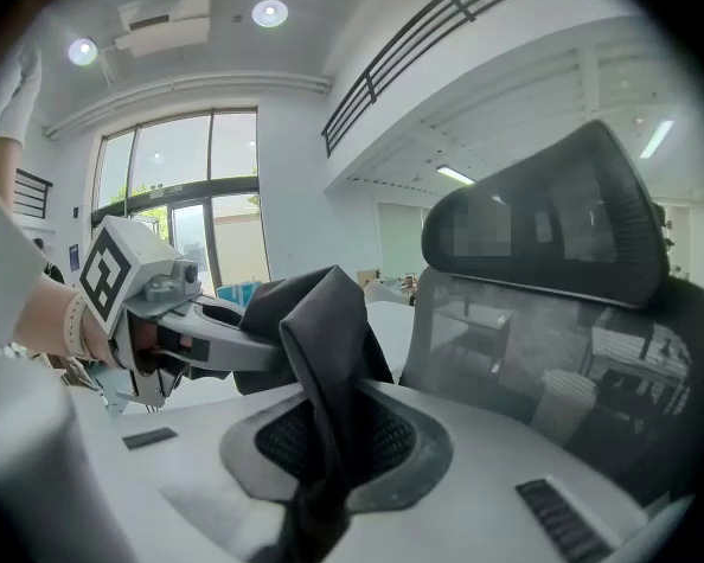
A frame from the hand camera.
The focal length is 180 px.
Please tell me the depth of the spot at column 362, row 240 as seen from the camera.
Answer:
~369.4 cm
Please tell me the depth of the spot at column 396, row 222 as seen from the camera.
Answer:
~417.5 cm
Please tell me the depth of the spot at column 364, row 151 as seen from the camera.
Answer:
~194.7 cm
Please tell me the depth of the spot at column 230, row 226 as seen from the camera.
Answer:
~277.0 cm
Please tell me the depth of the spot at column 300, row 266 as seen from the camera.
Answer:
~317.7 cm
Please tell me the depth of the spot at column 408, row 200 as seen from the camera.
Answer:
~415.3 cm
